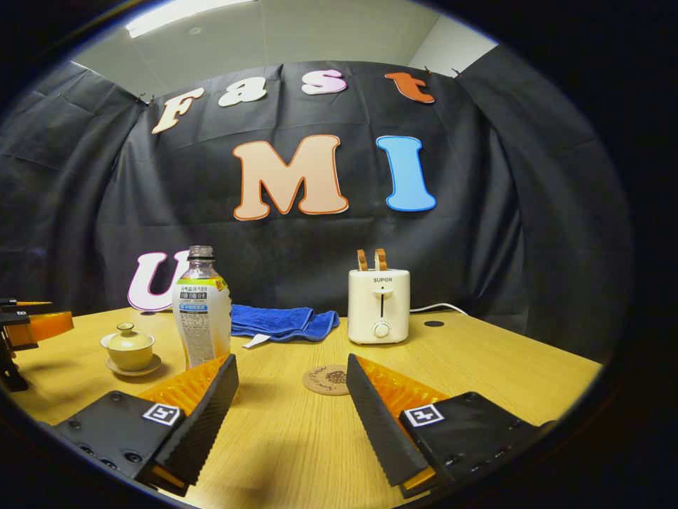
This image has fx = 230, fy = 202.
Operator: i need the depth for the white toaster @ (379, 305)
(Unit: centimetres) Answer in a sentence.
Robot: I'd estimate 42.9 cm.
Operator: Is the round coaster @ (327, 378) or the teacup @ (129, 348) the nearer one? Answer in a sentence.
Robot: The nearer one is the teacup.
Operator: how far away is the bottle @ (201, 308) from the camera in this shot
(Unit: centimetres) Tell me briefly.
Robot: Somewhere near 17.3 cm.
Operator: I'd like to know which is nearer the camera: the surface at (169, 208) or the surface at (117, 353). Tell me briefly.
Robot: Closer: the surface at (117, 353)
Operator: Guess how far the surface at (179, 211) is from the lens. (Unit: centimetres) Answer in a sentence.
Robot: I'd estimate 71.7 cm.
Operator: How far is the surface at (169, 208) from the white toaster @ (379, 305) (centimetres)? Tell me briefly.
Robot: Close to 88.0 cm.
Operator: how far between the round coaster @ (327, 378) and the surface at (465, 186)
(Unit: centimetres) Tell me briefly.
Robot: Approximately 75.3 cm.
